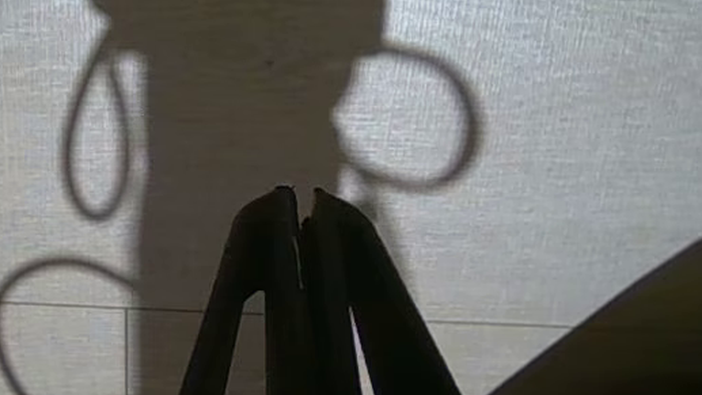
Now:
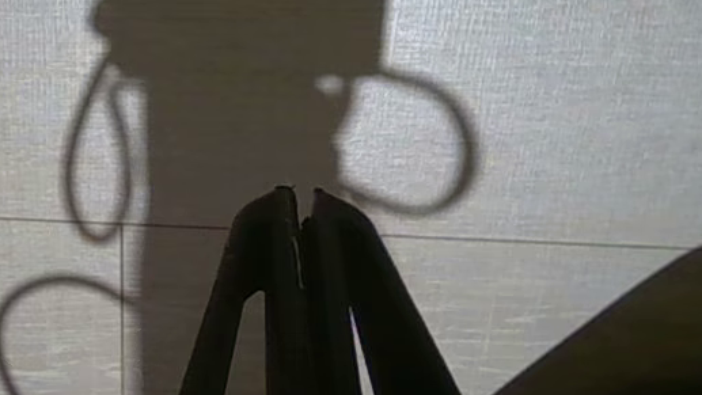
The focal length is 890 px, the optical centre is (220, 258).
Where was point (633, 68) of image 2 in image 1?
[616, 164]
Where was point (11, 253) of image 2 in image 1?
[20, 334]
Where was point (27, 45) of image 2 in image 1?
[36, 143]
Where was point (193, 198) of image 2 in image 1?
[195, 285]
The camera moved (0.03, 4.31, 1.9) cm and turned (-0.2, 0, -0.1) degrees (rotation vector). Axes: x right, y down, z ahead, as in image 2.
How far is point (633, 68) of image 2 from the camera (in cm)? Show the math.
Match in image 1: (616, 164)
Lens distortion: small
Without the rotation = (616, 164) rotated by (0.2, 0, 0.1) degrees = (616, 162)
Shift in y = 162 - 68 = 94 px
Pixels from centre = 162 - 258 = -96 px
Depth = (focal length * move down - pixels from centre * move ahead) / shift = (890 * 4.31 - (-96) * 1.9) / 94 = (3835.9 - (-182.4)) / 94 = 4018.3 / 94 = 42.7 cm
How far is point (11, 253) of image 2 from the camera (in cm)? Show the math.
Match in image 1: (20, 334)
Lens distortion: small
Without the rotation = (20, 334) rotated by (0.2, 0, 0.1) degrees = (20, 331)
Shift in y = 331 - 253 = 78 px
Pixels from centre = 331 - 258 = 73 px
Depth = (focal length * move down - pixels from centre * move ahead) / shift = (890 * 4.31 - 73 * 1.9) / 78 = (3835.9 - 138.7) / 78 = 3697.2 / 78 = 47.4 cm
